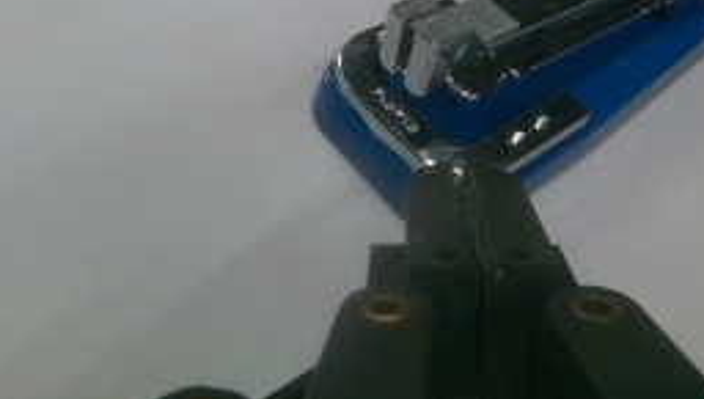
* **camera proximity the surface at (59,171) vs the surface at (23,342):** The surface at (23,342)
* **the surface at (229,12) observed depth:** 17.6 cm
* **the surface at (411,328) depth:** 6.8 cm
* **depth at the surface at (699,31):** 17.5 cm
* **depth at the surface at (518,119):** 13.8 cm
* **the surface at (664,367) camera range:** 5.9 cm
